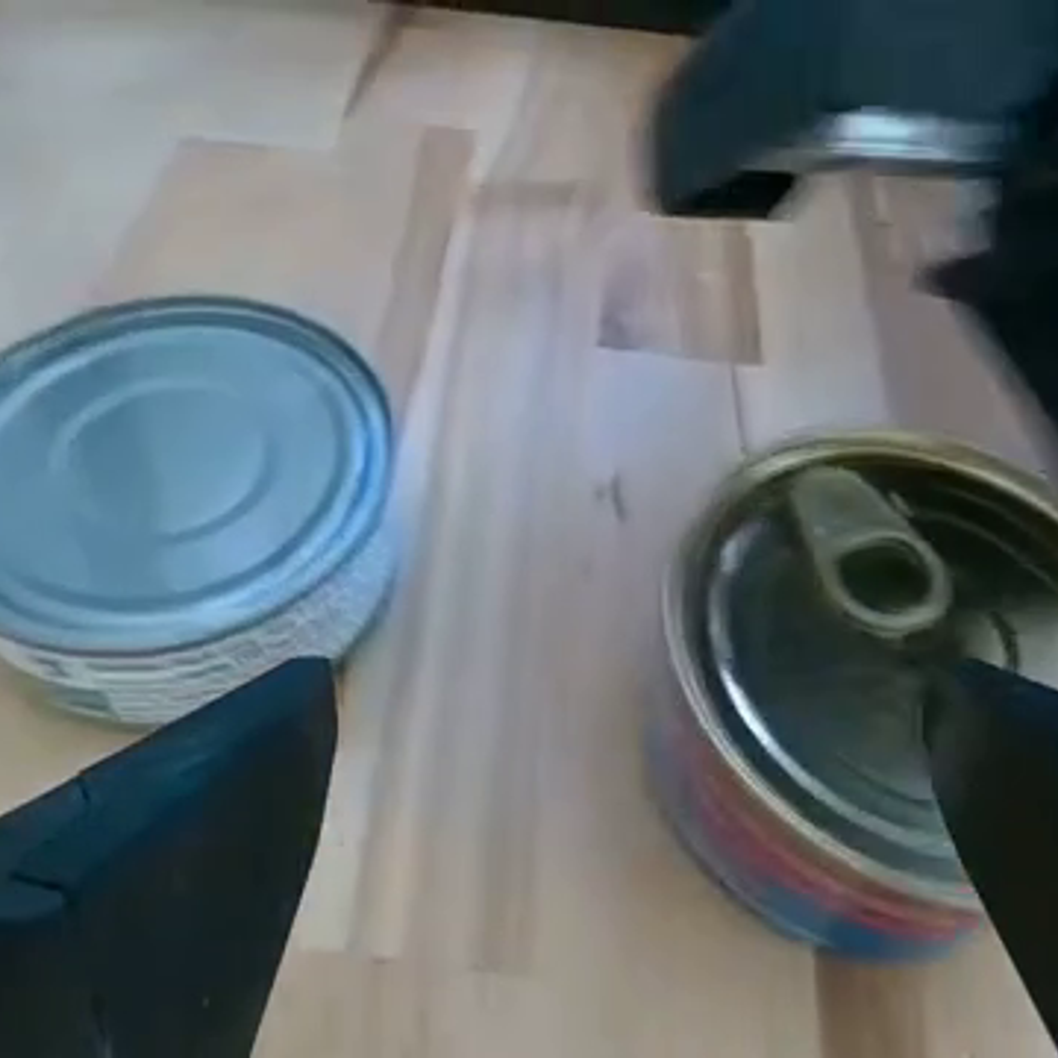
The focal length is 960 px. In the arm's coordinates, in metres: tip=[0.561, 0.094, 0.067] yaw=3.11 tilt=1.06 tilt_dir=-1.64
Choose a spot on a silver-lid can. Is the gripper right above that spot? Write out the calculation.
Silver-lid can: pixel (151, 504)
Where the gripper would land: (584, 899)
Gap right in the picture ≈ -0.079 m
Gap up in the picture ≈ 0.055 m
Picture right, in the arm's axes = (cos(yaw), sin(yaw)) = (cos(3.11), sin(3.11)) = (-1.000, 0.032)
Picture up, in the arm's axes = (-sin(yaw), cos(yaw)) = (-0.032, -1.000)
Move = gap right × picture right + gap up × picture up = -0.079 × (-1.000, 0.032) + 0.055 × (-0.032, -1.000) = (0.077, -0.058) m
Goal = tip + move = (0.561, 0.094) + (0.077, -0.058) = (0.638, 0.036) m
Distance to move = √(0.077² + (-0.058)²) = 0.096 m
Lined up (within 0.02 m)? 0.096 ≥ 0.02, so no
